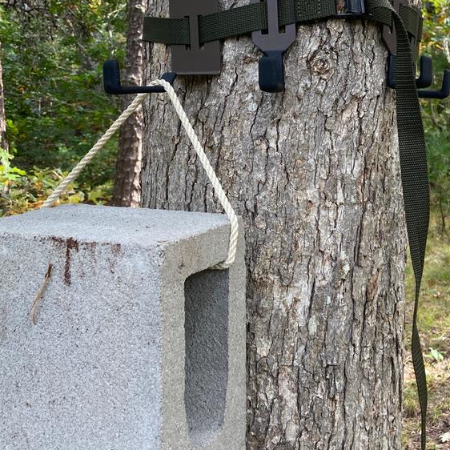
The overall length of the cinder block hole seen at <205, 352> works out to 14.4 centimetres.
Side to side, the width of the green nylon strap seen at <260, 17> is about 2.2 centimetres.
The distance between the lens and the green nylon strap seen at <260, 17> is 75.7 centimetres.
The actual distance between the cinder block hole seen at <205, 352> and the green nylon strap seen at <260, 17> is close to 28.8 centimetres.
